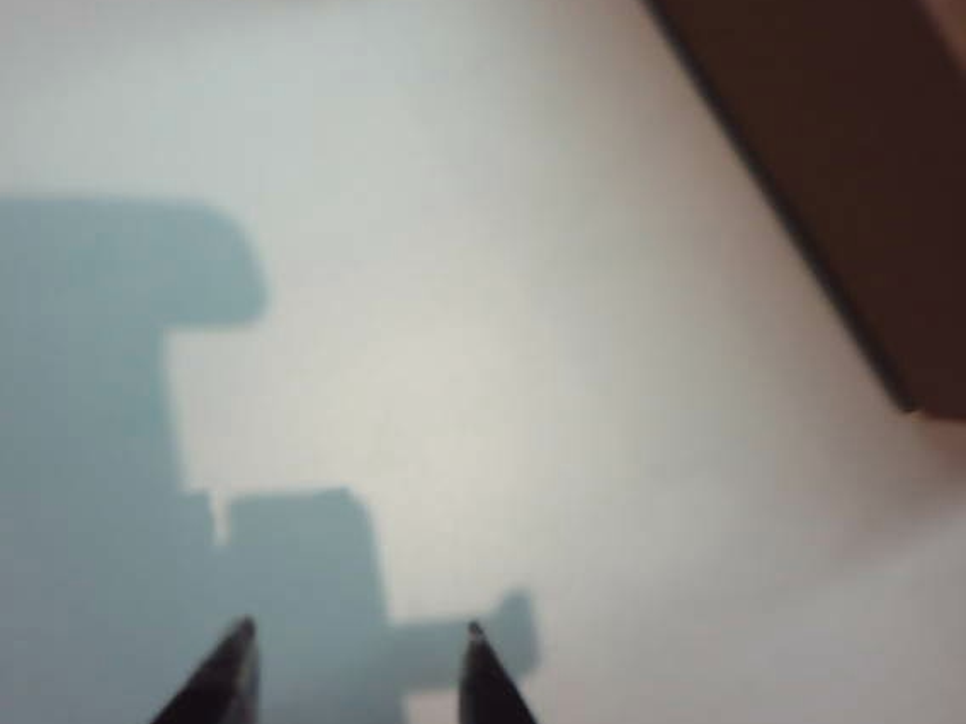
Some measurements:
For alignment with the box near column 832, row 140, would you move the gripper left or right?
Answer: right
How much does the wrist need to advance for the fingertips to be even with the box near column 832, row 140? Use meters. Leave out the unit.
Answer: 0.102
